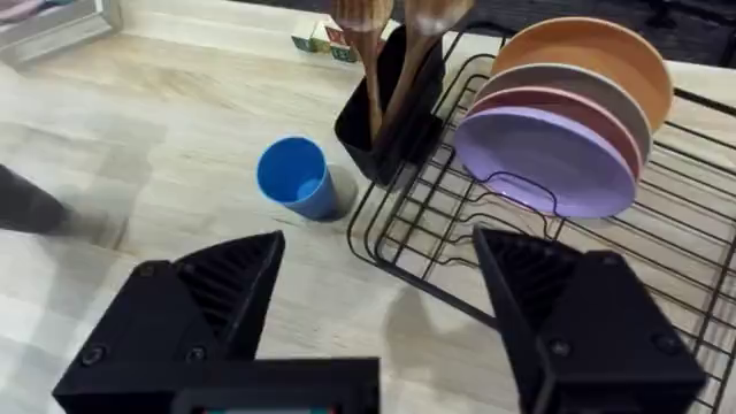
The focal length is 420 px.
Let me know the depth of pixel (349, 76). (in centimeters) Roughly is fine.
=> It's 59 cm away.
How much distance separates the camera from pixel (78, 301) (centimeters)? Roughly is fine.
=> Looks like 54 cm.
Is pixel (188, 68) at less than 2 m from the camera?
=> Yes
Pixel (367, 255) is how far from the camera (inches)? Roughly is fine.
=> About 20 in from the camera.
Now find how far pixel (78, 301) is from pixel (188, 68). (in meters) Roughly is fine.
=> About 0.35 m.
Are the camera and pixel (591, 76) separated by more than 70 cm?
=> No
